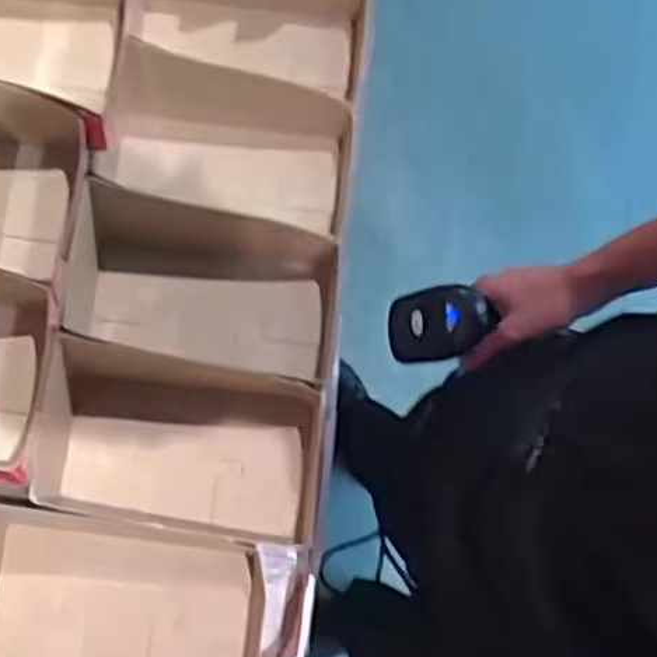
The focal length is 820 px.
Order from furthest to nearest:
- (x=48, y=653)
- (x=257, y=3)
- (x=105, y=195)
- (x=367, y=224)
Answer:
(x=367, y=224), (x=257, y=3), (x=105, y=195), (x=48, y=653)

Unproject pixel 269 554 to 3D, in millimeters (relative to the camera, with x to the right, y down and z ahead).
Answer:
(-57, 217, 776)

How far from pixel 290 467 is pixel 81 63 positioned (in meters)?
0.42

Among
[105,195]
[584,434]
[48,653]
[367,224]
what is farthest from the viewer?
[367,224]

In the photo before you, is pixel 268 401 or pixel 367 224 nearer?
pixel 268 401

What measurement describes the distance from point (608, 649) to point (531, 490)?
0.10 m

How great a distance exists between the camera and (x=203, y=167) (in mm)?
909

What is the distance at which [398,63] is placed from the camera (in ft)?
5.00

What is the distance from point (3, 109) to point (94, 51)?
0.392 feet

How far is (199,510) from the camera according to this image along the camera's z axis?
783mm

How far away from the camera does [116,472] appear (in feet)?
2.54

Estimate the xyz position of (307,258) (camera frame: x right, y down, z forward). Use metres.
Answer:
(-0.025, -0.069, 0.868)

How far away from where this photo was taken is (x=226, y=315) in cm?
85.9

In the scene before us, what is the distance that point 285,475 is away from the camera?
0.81 metres

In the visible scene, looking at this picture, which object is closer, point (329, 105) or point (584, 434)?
point (584, 434)

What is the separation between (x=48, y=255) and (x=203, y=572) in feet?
1.08

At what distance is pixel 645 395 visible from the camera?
46.1 centimetres

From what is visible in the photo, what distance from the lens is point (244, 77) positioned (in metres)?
0.86

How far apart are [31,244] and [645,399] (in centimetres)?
49.1

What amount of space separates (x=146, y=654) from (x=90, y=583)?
8.6 cm

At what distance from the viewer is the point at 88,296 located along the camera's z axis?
827mm

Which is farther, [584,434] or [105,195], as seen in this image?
[105,195]

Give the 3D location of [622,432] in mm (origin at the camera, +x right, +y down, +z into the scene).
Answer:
(151, 57, 460)
